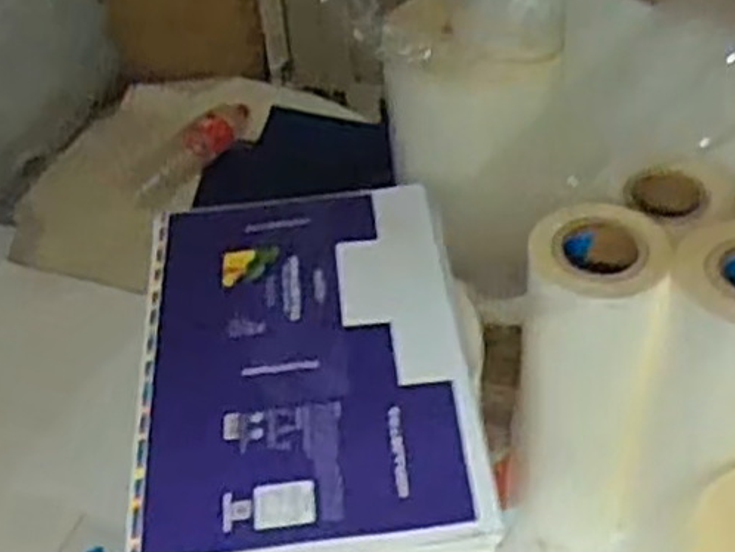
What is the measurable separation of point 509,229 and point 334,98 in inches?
40.69

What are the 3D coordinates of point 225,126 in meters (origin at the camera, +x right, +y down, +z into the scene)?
(-0.285, -0.301, 2.085)

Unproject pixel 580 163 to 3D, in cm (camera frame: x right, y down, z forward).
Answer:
(24.9, -13.2, 119.3)

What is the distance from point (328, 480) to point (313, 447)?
1.40 inches

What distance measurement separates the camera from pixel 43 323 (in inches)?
68.86

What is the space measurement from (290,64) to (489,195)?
3.559 feet

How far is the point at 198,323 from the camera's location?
101.3 cm

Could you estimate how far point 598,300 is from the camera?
39.04 inches

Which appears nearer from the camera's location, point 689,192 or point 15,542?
point 689,192

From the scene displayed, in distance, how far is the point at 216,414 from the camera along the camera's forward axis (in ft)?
3.059

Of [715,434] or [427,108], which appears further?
[427,108]

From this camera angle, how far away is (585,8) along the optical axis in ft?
3.793

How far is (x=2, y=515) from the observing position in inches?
60.26

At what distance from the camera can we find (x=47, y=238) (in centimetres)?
205.4

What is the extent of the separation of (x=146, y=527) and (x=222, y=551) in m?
0.066

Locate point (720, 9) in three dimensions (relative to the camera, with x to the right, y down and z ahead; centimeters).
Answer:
(34.8, -26.2, 99.2)

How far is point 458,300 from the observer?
102.1 cm

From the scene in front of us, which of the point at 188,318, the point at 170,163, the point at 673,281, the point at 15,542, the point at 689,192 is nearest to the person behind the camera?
the point at 673,281

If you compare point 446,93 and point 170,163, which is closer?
point 446,93

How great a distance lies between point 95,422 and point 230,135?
70.6cm

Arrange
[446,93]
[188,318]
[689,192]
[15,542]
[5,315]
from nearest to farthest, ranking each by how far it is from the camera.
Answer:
[188,318]
[689,192]
[446,93]
[15,542]
[5,315]

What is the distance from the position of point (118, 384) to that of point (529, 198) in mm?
759

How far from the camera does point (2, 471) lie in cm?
157.9
